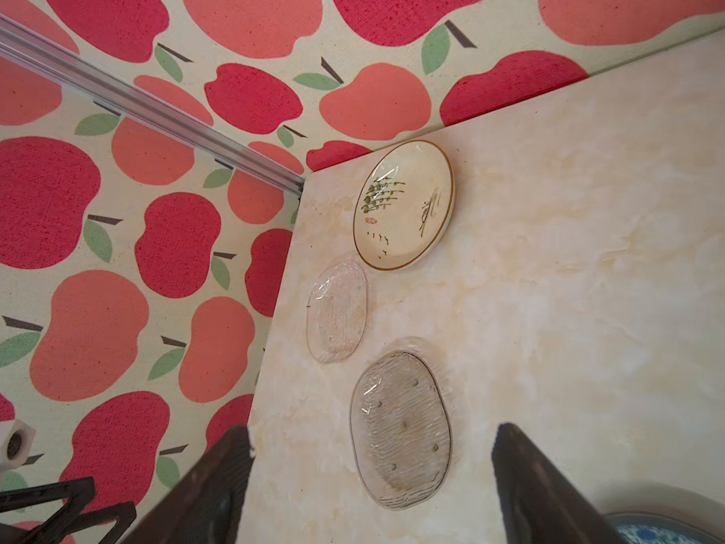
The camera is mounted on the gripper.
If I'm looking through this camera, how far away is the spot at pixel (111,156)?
22.7 inches
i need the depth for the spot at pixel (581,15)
12.1 inches
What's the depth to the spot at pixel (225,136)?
26.4 inches
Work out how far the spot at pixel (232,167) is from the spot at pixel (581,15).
24.9 inches
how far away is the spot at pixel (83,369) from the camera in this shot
22.0 inches
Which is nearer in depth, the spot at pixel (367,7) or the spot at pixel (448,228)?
the spot at pixel (367,7)
